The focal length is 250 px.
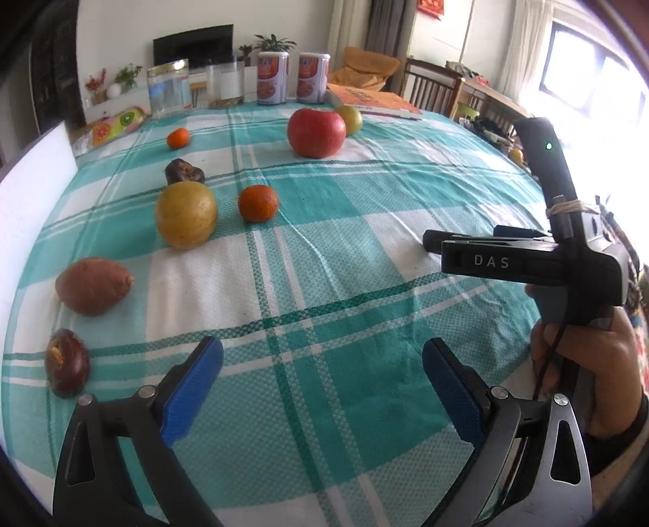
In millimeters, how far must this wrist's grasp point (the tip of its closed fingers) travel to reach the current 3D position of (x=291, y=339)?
18

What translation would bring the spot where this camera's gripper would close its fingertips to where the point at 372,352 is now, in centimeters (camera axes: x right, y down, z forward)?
(2.9, 1.3, 0.4)

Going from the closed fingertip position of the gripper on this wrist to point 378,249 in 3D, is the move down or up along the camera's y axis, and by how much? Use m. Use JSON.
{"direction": "up", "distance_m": 0.049}

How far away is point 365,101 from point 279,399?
549mm

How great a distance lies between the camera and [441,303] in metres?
0.163

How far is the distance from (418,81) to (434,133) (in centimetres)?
194.3

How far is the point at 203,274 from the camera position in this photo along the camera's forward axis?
0.156m

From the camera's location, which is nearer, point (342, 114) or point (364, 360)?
point (364, 360)

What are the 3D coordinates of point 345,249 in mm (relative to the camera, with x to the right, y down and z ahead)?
(18, -14, 184)

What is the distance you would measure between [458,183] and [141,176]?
411 mm

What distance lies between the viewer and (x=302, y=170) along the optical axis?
0.252 m

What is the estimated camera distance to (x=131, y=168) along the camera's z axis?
0.245m

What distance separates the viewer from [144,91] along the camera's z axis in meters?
1.571

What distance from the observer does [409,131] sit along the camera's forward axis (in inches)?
15.91

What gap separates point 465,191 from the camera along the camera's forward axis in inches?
11.00

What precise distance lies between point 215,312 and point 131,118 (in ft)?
1.560

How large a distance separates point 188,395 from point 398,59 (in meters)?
2.500

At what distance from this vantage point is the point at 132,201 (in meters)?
0.201

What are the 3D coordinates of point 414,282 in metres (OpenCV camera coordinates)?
(0.066, 0.010, 0.171)

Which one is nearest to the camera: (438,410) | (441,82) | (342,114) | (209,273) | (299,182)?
(438,410)

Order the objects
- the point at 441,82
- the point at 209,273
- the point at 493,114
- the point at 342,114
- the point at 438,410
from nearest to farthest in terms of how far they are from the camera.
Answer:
the point at 438,410
the point at 209,273
the point at 342,114
the point at 441,82
the point at 493,114

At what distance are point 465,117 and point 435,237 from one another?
221.2 centimetres

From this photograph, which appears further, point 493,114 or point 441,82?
point 493,114

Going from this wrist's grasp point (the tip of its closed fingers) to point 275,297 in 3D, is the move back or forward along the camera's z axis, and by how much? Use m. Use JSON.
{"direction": "forward", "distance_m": 0.021}

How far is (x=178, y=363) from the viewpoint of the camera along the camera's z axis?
116mm

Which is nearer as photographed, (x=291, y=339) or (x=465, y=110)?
(x=291, y=339)

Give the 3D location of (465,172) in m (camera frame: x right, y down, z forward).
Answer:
(0.224, -0.149, 0.323)
